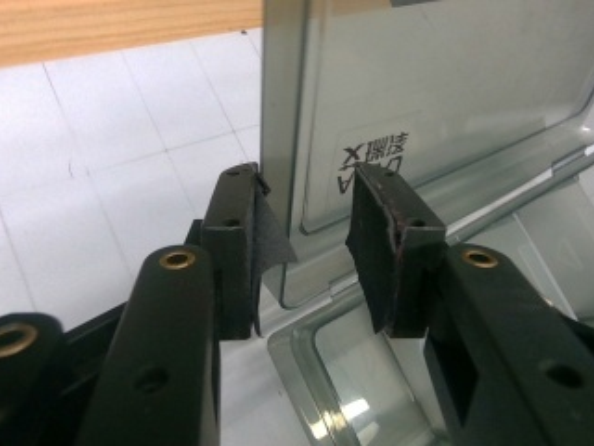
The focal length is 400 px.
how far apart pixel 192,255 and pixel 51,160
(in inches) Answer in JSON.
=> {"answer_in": 3.9}
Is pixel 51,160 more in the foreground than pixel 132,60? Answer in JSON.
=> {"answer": true}
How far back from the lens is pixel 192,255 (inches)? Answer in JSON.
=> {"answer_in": 3.0}
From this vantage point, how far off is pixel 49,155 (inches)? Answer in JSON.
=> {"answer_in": 5.7}
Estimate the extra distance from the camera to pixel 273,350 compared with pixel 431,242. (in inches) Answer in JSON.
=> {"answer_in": 2.5}
